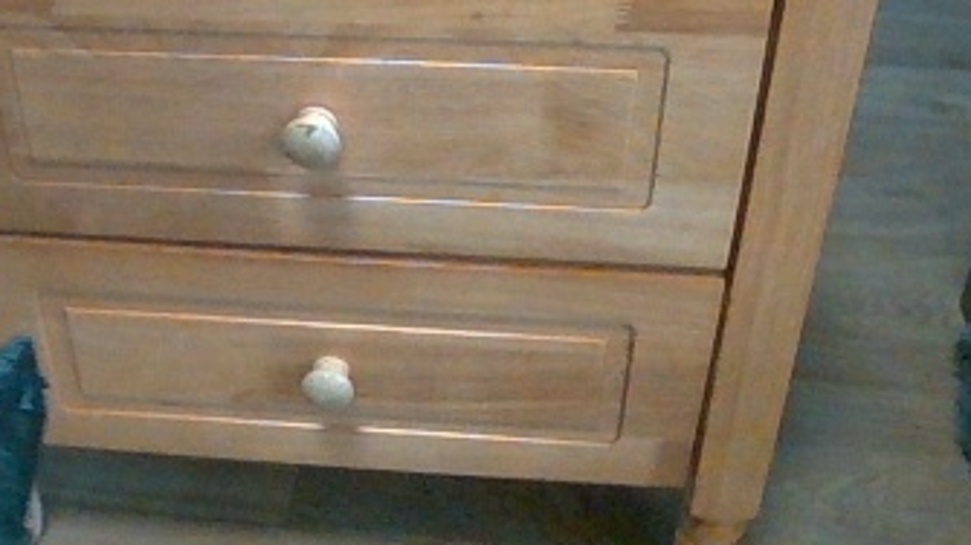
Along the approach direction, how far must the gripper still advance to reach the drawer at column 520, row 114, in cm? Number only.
35.1
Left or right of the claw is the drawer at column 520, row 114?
right
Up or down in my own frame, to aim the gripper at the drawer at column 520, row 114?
down
